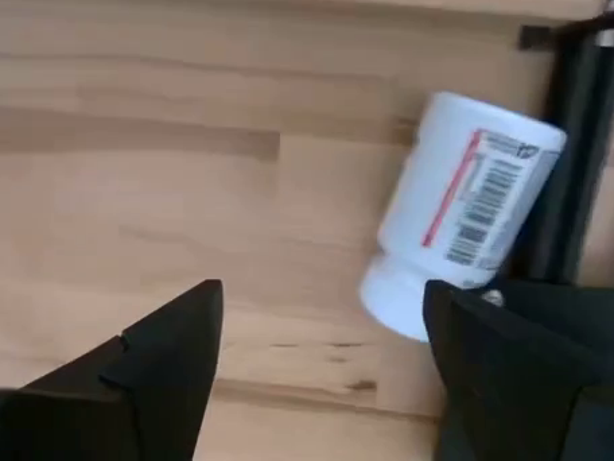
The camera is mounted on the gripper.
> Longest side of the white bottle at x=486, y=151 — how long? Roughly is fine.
around 9 centimeters
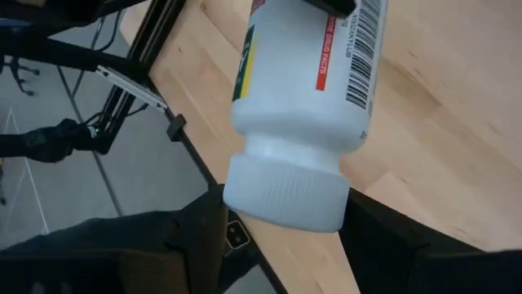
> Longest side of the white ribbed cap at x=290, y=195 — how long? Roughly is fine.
around 4 centimeters
